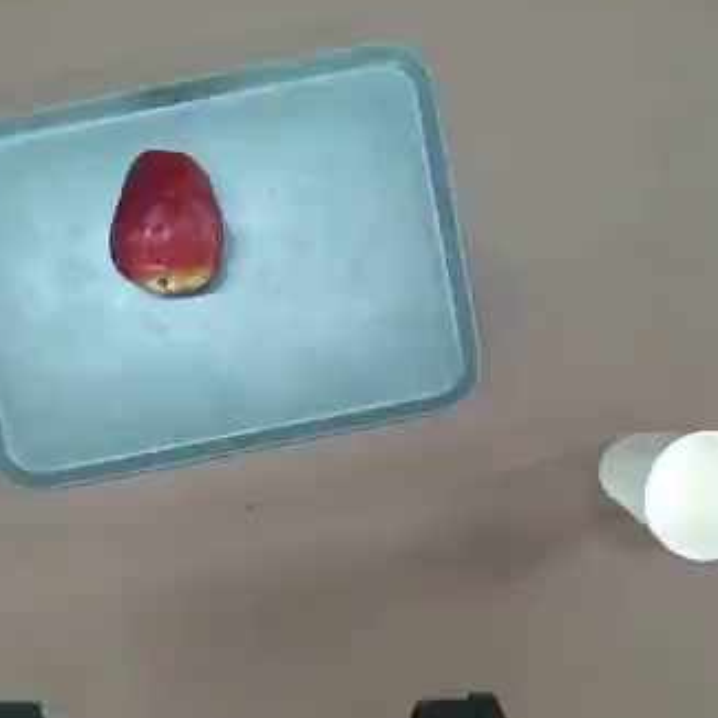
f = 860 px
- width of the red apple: 68 millimetres.
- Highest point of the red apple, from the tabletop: 82 millimetres.
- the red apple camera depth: 512 millimetres.
